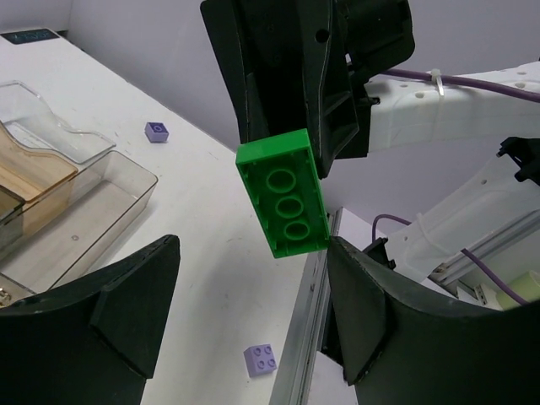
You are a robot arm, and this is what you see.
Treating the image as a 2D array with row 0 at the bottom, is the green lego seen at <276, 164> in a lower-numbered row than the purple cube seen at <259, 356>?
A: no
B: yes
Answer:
A
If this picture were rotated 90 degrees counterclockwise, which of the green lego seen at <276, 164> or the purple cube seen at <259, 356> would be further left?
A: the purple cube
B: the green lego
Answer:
B
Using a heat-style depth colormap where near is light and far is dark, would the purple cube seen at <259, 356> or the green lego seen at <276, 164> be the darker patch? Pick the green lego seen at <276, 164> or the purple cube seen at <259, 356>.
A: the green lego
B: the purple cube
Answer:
B
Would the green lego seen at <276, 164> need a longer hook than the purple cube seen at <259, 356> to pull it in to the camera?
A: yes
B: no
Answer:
B
